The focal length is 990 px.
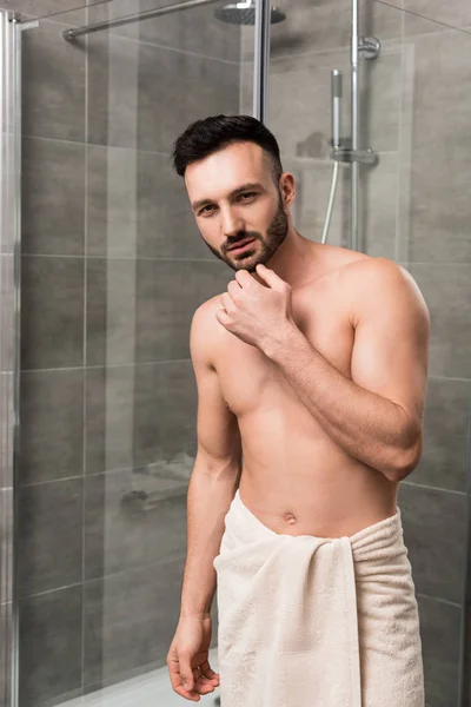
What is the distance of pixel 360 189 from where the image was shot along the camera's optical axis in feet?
6.56

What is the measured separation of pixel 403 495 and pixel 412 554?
13 cm

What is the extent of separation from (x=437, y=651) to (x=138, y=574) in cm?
69

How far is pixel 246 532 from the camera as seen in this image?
156 cm

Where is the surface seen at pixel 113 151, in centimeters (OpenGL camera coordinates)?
(-25, 42, -206)

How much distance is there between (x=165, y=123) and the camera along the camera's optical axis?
6.63ft

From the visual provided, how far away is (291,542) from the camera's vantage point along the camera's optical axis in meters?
1.49

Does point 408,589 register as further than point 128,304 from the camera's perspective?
No

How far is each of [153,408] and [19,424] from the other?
12.8 inches

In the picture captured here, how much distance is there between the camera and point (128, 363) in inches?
82.7

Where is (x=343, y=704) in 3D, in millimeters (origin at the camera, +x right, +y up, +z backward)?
(159, -517, -1454)

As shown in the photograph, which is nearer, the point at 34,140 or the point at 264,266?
the point at 264,266

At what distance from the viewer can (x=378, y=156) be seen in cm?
201

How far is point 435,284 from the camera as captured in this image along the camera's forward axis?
2080mm

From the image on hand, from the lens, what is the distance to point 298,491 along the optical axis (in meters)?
1.50

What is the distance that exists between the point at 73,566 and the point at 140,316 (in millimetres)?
572

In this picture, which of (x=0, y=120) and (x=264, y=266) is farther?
(x=0, y=120)

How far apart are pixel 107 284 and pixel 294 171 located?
1.52 feet

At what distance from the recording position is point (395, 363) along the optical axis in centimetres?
138

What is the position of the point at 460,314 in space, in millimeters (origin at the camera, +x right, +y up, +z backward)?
(478, 84, -2088)

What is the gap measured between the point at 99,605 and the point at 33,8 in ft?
4.38
